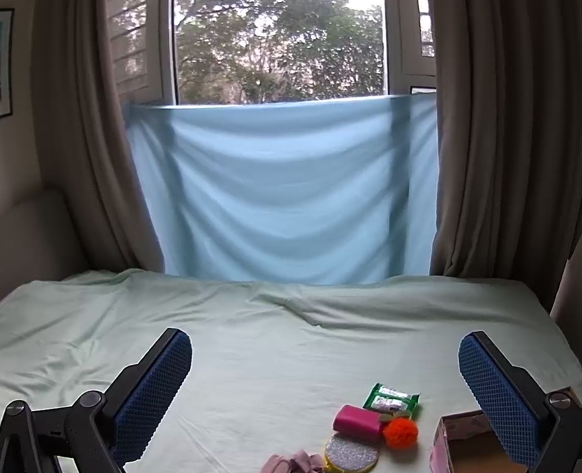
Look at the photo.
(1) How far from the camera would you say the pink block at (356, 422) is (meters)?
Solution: 0.567 metres
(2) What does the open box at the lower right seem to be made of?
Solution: It seems to be made of cardboard.
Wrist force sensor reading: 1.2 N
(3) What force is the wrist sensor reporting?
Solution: The wrist sensor is reporting a force of 1.2 N.
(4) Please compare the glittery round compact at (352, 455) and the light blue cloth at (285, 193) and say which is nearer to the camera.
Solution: The glittery round compact
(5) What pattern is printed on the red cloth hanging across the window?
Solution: The cloth is plain light blue.
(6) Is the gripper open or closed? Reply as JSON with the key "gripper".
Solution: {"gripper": "open"}
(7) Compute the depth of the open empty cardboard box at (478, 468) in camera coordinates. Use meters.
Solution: 0.420 metres
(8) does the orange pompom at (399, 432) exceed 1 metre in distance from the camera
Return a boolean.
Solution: False
